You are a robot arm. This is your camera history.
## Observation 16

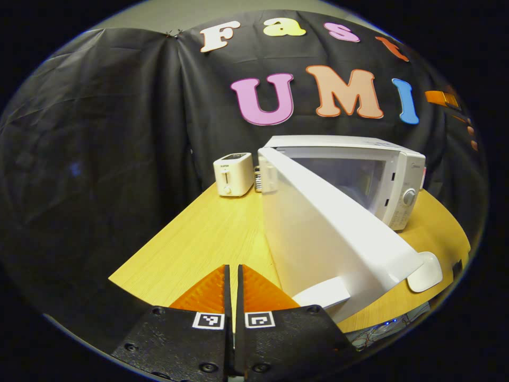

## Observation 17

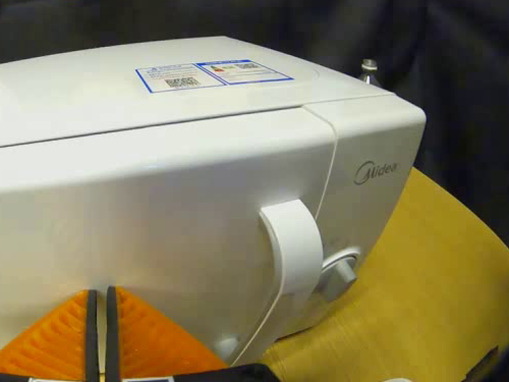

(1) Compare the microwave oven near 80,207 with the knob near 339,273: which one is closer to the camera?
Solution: The microwave oven is the nearer one.
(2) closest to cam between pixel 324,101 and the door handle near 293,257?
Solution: It's the door handle near 293,257.
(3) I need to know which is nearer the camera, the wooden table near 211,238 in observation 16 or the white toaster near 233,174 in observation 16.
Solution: It's the wooden table.
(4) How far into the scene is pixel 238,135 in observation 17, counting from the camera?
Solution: About 11.8 cm from the camera.
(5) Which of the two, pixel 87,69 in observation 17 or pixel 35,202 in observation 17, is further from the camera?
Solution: Pixel 87,69 in observation 17, it's more distant.
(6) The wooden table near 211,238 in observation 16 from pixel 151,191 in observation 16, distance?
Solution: Straight line: 40.0 cm.
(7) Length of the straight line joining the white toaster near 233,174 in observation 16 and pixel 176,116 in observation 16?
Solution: I'd say 51.3 cm.
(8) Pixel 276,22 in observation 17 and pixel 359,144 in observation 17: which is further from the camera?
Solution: Pixel 276,22 in observation 17 is deeper.
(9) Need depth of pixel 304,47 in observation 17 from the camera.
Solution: Approximately 58.1 cm.
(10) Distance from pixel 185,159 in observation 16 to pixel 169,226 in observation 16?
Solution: Best guess: 50.6 cm.
